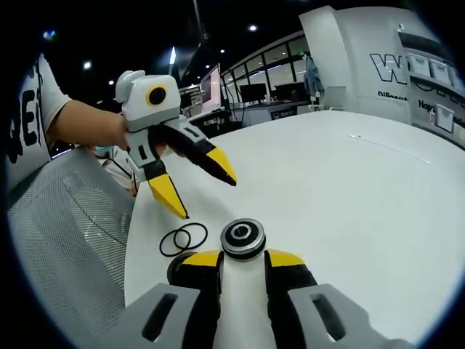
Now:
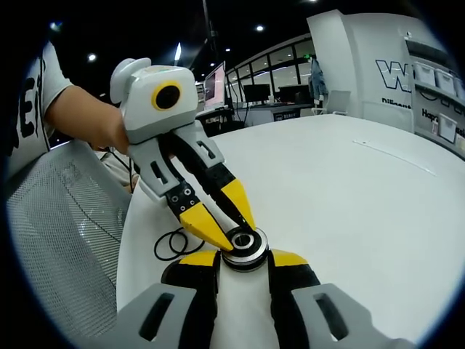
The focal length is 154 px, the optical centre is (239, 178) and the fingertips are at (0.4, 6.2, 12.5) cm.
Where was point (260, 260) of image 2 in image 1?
[257, 249]
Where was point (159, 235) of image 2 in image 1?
[164, 234]
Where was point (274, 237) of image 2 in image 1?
[271, 236]
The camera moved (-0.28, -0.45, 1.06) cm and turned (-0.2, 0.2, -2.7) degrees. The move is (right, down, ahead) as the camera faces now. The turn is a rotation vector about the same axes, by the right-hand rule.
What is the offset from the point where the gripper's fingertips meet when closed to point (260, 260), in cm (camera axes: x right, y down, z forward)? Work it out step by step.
Match in image 1: (257, 249)
Lens distortion: too large to triangulate
Depth by eye: about 11.6 cm
Right of the camera: about 1.7 cm
Down from the camera: about 6.9 cm
From the fingertips = (right, down, depth) - fingertips = (1.7, 6.9, 11.6) - (0.4, 6.2, 12.5) = (1.3, 0.7, -0.9) cm
Would closing now pinch that exact spot? yes
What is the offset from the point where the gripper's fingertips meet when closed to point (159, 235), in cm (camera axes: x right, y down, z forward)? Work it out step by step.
Match in image 1: (164, 234)
Lens distortion: too large to triangulate
Depth by eye: about 17.0 cm
Right of the camera: about -10.3 cm
Down from the camera: about 7.4 cm
From the fingertips = (right, down, depth) - fingertips = (-10.3, 7.4, 17.0) - (0.4, 6.2, 12.5) = (-10.7, 1.2, 4.5) cm
Would closing now pinch that exact spot? no
